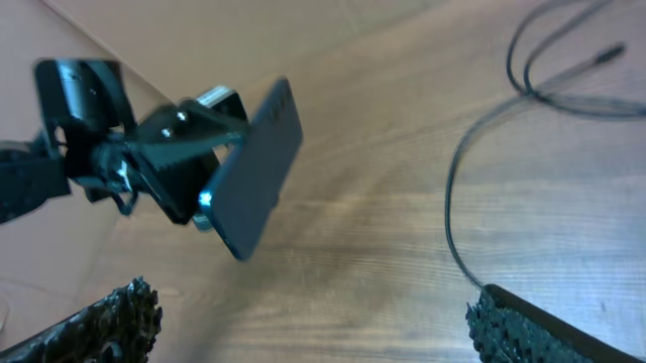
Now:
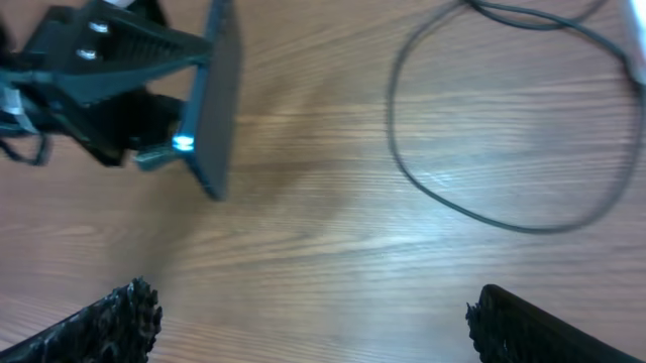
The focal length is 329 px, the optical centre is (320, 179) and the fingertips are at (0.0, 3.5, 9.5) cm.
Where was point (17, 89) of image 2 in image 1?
[124, 156]
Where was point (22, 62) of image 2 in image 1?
[129, 137]
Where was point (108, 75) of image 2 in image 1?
[173, 145]
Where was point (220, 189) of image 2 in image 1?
[247, 246]
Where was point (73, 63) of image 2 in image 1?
[156, 137]
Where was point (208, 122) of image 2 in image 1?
[234, 185]
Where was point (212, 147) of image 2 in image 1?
[236, 207]
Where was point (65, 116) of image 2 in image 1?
[146, 177]
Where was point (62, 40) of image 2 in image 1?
[156, 123]
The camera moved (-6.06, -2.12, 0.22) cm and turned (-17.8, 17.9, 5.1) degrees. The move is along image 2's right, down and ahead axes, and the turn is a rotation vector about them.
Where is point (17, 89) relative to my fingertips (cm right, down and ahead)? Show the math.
Match in image 1: (124, 156)
Lens distortion: small
Without the rotation = (124, 156) rotated by (17.8, -17.9, -5.1) degrees = (-89, 53)
Disparity in x = -89 - 17 = -106 px
Pixels from centre = -89 - 320 = -409 px
Depth = (focal length * move right - pixels from centre * move ahead) / disparity = (329 * (-6.06) - (-409) * 0.22) / (-106) = (-1993.74 - (-89.98)) / (-106) = -1903.76 / (-106) = 18.0 cm
Right of the camera ≈ -16.8 cm
Down from the camera ≈ -5.0 cm
From the fingertips = (right, down, depth) - fingertips = (-16.8, -5.0, 18.0) - (0.0, 3.5, 9.5) = (-16.8, -8.5, 8.5) cm
Between the fingers? no
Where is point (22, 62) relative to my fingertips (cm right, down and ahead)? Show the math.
Match in image 1: (129, 137)
Lens distortion: small
Without the rotation = (129, 137) rotated by (17.8, -17.9, -5.1) degrees = (-91, 23)
Disparity in x = -91 - 22 = -113 px
Pixels from centre = -91 - 320 = -411 px
Depth = (focal length * move right - pixels from centre * move ahead) / disparity = (329 * (-6.06) - (-411) * 0.22) / (-113) = (-1993.74 - (-90.42)) / (-113) = -1903.32 / (-113) = 16.8 cm
Right of the camera ≈ -15.4 cm
Down from the camera ≈ -6.1 cm
From the fingertips = (right, down, depth) - fingertips = (-15.4, -6.1, 16.8) - (0.0, 3.5, 9.5) = (-15.4, -9.6, 7.3) cm
Between the fingers? no
